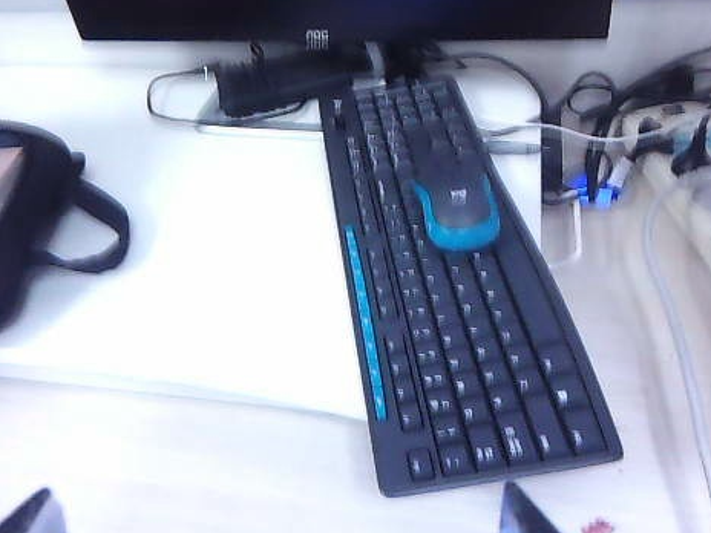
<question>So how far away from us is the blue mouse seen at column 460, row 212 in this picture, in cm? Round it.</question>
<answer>Roughly 51cm</answer>
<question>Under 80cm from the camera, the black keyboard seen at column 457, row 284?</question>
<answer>Yes</answer>
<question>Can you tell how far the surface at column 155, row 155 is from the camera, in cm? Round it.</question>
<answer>Roughly 71cm</answer>
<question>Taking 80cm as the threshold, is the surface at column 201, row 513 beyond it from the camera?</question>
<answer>No</answer>
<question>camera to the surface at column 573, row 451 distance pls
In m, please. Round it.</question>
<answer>Roughly 0.41m</answer>
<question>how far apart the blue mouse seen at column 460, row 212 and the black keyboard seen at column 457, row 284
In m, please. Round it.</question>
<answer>Roughly 0.05m</answer>
